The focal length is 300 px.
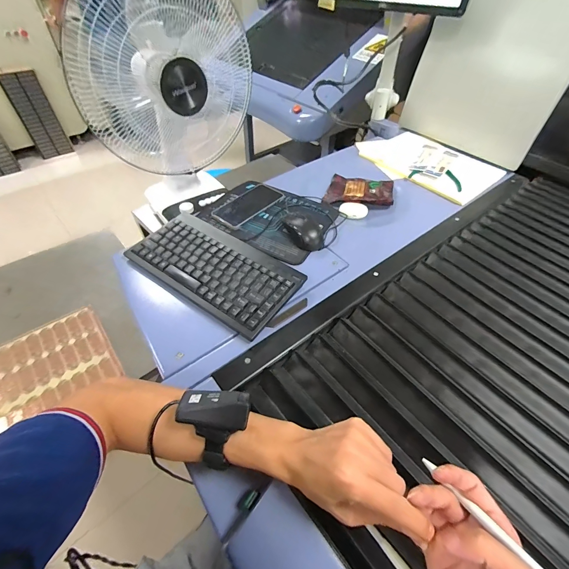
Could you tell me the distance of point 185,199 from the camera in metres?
1.093

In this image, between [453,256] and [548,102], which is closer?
[453,256]

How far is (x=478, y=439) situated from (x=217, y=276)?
0.433 metres

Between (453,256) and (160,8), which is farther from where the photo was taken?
(160,8)

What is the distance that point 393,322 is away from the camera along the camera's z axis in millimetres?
502

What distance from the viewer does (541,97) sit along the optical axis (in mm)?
703

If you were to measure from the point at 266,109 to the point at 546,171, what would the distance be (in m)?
1.220

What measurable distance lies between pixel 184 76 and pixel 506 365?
3.026 ft

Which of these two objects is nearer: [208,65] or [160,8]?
[160,8]

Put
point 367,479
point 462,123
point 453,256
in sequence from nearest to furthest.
point 367,479
point 453,256
point 462,123

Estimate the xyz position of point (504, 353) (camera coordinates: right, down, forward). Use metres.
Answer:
(0.326, 0.103, 0.453)

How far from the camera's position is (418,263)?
578 mm

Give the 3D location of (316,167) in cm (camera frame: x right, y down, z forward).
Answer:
(8.4, -30.9, 80.4)

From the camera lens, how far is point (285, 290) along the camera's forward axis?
48.4 centimetres

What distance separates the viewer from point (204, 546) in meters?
0.502

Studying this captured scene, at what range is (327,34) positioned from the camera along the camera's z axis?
155.6cm

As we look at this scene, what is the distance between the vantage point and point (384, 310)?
51.4 centimetres

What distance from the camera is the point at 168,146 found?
3.304 ft

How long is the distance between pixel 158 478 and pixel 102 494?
0.173 m

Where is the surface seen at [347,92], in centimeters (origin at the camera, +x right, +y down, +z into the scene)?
(29.7, -90.5, 143.8)

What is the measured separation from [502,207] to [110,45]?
1.010 meters

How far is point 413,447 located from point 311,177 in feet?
2.060

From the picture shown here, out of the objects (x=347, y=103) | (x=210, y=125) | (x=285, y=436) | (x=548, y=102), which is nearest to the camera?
(x=285, y=436)
